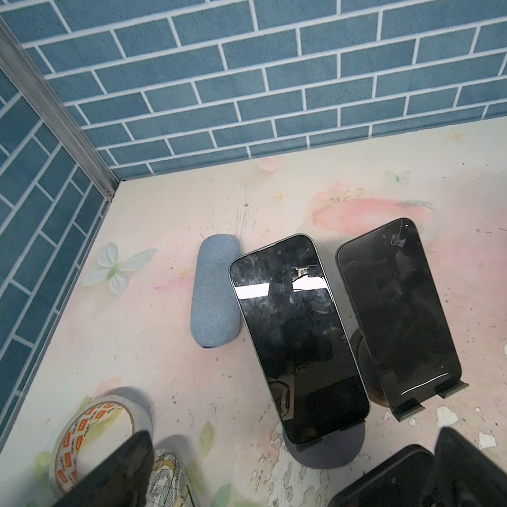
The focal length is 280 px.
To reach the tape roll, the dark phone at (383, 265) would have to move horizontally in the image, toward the left.
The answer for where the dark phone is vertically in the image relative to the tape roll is up.
